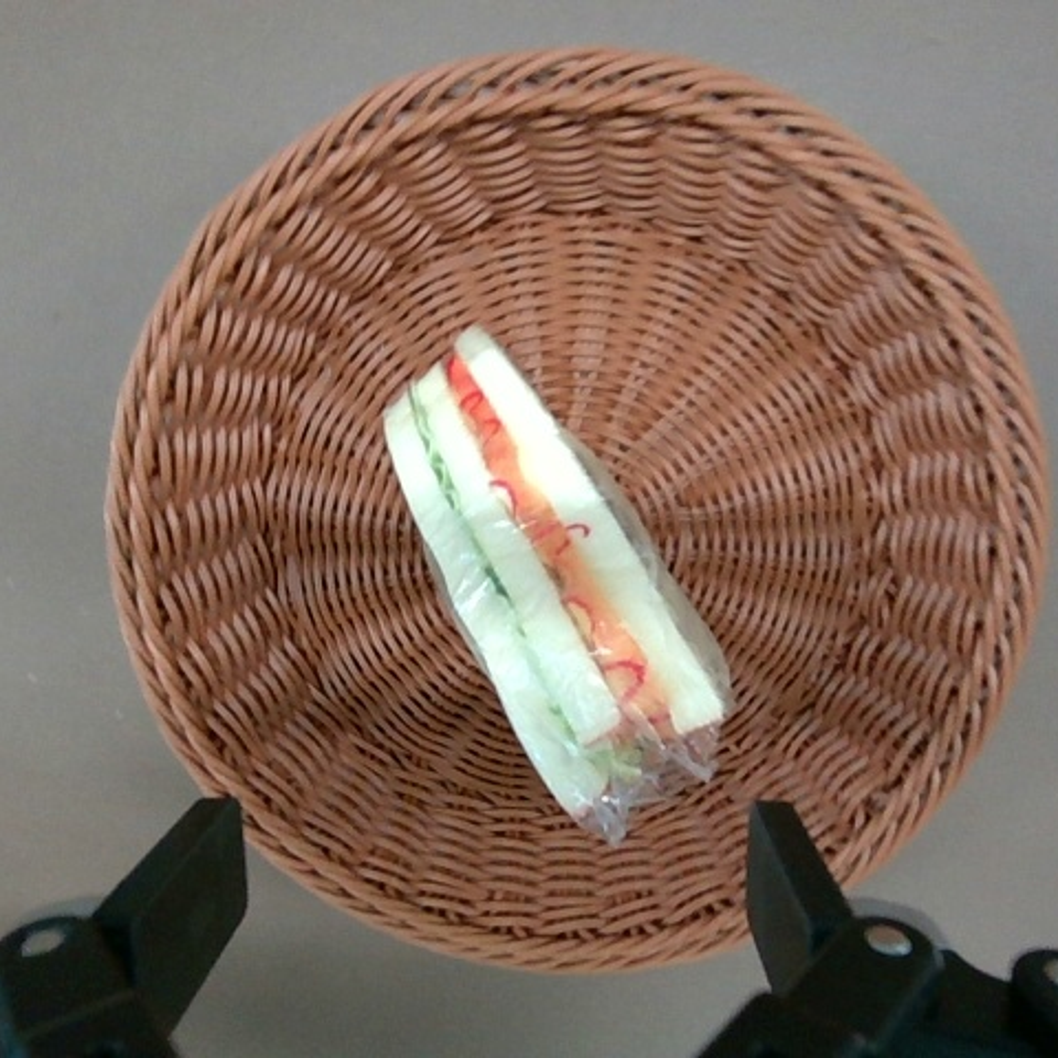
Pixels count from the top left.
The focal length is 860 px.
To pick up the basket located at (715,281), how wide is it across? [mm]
To fit around the basket located at (715,281), the fingers should spread 287 millimeters.
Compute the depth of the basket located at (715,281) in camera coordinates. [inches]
The basket located at (715,281) lies at roughly 11.4 inches from the camera.
